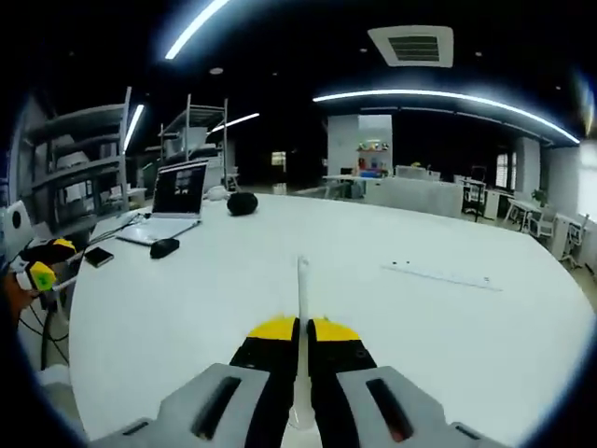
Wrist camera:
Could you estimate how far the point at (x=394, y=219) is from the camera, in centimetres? The depth is 70.5 centimetres.
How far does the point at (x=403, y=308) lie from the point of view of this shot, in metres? The depth is 0.251 metres.
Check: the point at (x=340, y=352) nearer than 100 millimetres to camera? Yes
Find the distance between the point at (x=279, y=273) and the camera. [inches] Approximately 14.5 inches.
